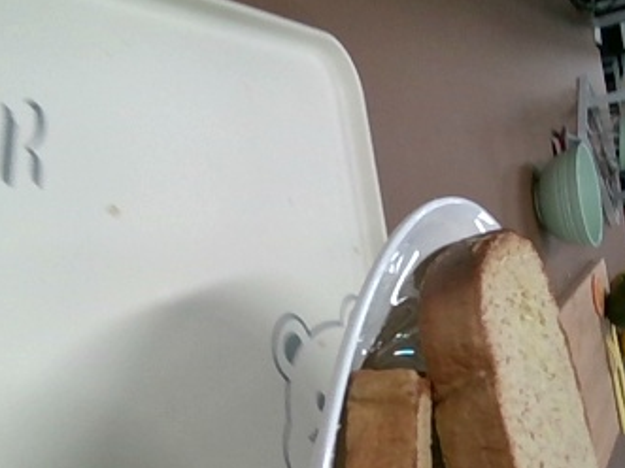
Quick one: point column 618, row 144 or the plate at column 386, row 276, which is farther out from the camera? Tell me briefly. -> Point column 618, row 144 is further.
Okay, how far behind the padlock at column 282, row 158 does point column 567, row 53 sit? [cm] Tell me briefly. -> I don't see a padlock.
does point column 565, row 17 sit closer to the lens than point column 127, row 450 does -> No.
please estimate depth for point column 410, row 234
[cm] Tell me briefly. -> Maybe 19.6 cm.
